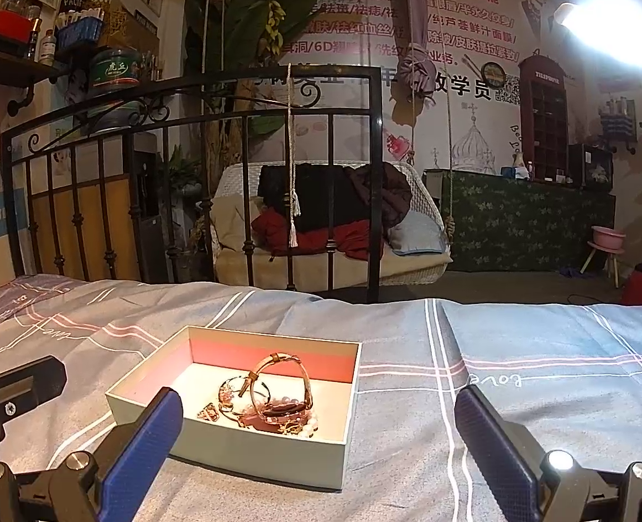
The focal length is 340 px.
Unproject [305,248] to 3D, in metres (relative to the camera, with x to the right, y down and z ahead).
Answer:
(-0.065, -0.052, 1.436)

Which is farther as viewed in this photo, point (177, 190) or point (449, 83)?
point (449, 83)

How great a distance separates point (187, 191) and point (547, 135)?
3026mm

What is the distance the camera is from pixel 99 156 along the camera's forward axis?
814 mm

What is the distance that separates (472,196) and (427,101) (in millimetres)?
891

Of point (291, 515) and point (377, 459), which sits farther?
point (377, 459)

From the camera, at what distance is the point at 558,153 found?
245.0cm

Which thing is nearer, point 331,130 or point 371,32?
point 331,130

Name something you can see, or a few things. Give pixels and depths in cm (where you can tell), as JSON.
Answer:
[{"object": "watch", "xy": [286, 387], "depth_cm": 33.6}, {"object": "box", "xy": [258, 456], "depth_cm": 20.5}, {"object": "chains", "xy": [230, 403]}]

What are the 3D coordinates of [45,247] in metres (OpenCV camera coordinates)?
(-0.946, -0.072, 0.891)

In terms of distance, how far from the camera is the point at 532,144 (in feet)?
8.037

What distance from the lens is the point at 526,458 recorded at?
0.060 m

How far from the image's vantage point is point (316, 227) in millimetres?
1528

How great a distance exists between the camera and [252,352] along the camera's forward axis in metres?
0.355

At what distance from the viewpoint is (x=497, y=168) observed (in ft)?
8.531

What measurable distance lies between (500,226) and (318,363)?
2.383 meters

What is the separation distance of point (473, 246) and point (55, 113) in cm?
251.6

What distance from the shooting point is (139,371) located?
0.273m
